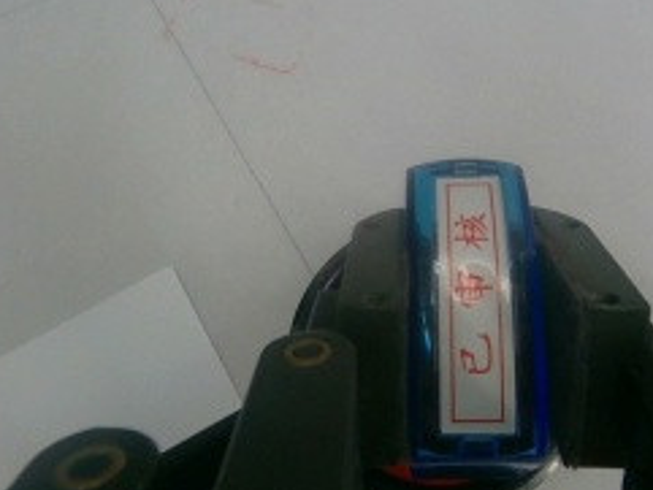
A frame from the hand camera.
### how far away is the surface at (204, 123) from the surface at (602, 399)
0.137 m.

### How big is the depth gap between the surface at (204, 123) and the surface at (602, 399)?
0.105 m.

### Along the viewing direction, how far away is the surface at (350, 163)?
0.167 m.

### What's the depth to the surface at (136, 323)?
0.157 m.

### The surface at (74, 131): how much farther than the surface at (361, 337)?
0.104 m.

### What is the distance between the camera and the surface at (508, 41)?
0.176 m.

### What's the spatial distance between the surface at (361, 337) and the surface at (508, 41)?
0.137 m.

